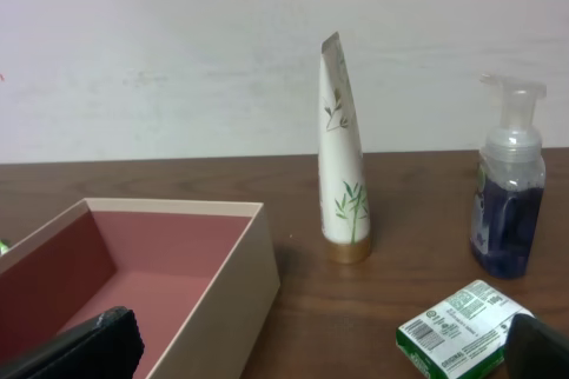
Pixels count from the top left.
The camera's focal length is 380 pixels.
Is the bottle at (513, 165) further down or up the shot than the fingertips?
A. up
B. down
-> A
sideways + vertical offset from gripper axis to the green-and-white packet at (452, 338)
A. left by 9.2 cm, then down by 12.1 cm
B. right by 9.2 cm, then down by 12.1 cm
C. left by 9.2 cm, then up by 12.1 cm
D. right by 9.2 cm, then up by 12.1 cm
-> B
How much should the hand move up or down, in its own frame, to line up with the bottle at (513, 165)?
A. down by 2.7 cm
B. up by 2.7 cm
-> A
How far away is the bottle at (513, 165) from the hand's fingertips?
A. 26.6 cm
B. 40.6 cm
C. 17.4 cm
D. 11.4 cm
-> A
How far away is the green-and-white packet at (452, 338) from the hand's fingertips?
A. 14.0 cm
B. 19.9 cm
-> B
